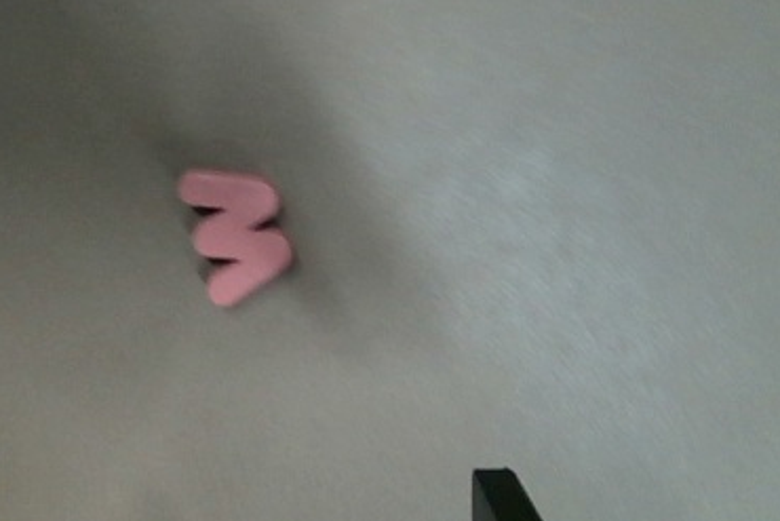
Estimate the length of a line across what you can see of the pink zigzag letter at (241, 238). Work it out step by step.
Actual size: about 3.2 cm
Edges: (222, 172), (256, 290)
Apparent size = sqrt((256 - 222)^2 + (290 - 172)^2) = 123 px
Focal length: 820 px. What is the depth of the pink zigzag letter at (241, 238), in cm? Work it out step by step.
Depth = focal length * actual size / apparent size = 820 * 3.2 / 123 = 21.3 cm
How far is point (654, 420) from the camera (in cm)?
22.7
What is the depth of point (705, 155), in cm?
21.5
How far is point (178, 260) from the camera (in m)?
0.220
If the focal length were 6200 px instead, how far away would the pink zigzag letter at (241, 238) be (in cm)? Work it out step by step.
Depth = focal length * actual size / apparent size = 6200 * 3.2 / 123 = 161.3 cm
